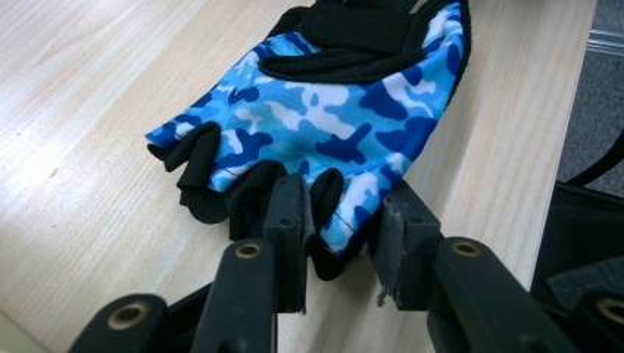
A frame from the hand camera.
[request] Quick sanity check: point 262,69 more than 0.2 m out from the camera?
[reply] no
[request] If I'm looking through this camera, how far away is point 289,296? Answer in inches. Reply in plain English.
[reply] The depth of point 289,296 is 2.7 in.
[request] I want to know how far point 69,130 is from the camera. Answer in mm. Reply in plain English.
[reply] The camera sees point 69,130 at a depth of 155 mm.
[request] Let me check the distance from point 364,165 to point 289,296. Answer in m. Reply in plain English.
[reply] Taking depth into account, point 364,165 and point 289,296 are 0.038 m apart.
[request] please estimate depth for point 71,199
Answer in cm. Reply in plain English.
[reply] From where the picture was taken, point 71,199 is about 13.6 cm away.
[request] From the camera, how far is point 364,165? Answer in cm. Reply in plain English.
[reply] Point 364,165 has a depth from the camera of 8.5 cm.
